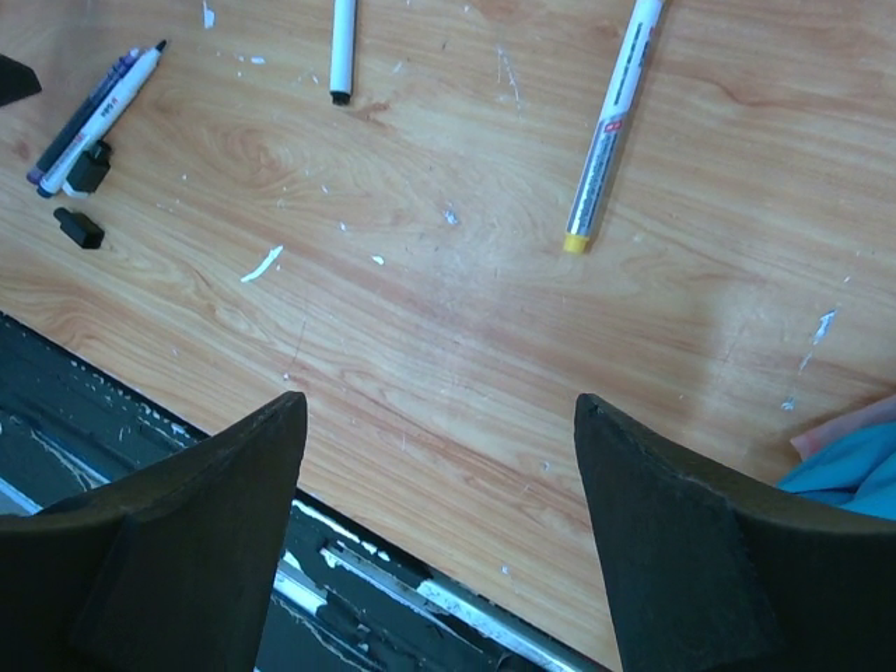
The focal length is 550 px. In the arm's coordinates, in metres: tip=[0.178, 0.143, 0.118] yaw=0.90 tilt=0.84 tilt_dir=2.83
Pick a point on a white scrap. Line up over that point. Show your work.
White scrap: pixel (275, 252)
Spot straight below the gripper: (514, 354)
Error right in the picture ≈ -0.132 m
Error up in the picture ≈ 0.047 m
Picture right, in the arm's axes = (cos(yaw), sin(yaw)) = (cos(0.90), sin(0.90)) = (0.622, 0.783)
Picture up, in the arm's axes = (-sin(yaw), cos(yaw)) = (-0.783, 0.622)
Move = error right * picture right + error up * picture up = -0.132 * (0.622, 0.783) + 0.047 * (-0.783, 0.622) = (-0.119, -0.074) m
New position = tip + move = (0.178, 0.143) + (-0.119, -0.074) = (0.059, 0.069) m
Length of the move = sqrt((-0.119)^2 + (-0.074)^2) = 0.140 m
Lined up already (within 0.02 m)? 0.140 >= 0.02, so no
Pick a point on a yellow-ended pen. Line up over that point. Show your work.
Yellow-ended pen: pixel (626, 73)
Spot straight below the gripper: (514, 354)
Error right in the picture ≈ 0.046 m
Error up in the picture ≈ 0.114 m
Picture right, in the arm's axes = (cos(yaw), sin(yaw)) = (cos(0.90), sin(0.90)) = (0.622, 0.783)
Picture up, in the arm's axes = (-sin(yaw), cos(yaw)) = (-0.783, 0.622)
Move = error right * picture right + error up * picture up = 0.046 * (0.622, 0.783) + 0.114 * (-0.783, 0.622) = (-0.061, 0.107) m
New position = tip + move = (0.178, 0.143) + (-0.061, 0.107) = (0.117, 0.250) m
Length of the move = sqrt((-0.061)^2 + 0.107^2) = 0.123 m
Lined up already (within 0.02 m)? 0.123 >= 0.02, so no
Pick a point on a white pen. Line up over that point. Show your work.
White pen: pixel (126, 90)
Spot straight below the gripper: (514, 354)
Error right in the picture ≈ -0.227 m
Error up in the picture ≈ 0.141 m
Picture right, in the arm's axes = (cos(yaw), sin(yaw)) = (cos(0.90), sin(0.90)) = (0.622, 0.783)
Picture up, in the arm's axes = (-sin(yaw), cos(yaw)) = (-0.783, 0.622)
Move = error right * picture right + error up * picture up = -0.227 * (0.622, 0.783) + 0.141 * (-0.783, 0.622) = (-0.252, -0.090) m
New position = tip + move = (0.178, 0.143) + (-0.252, -0.090) = (-0.074, 0.053) m
Length of the move = sqrt((-0.252)^2 + (-0.090)^2) = 0.268 m
Lined up already (within 0.02 m)? 0.268 >= 0.02, so no
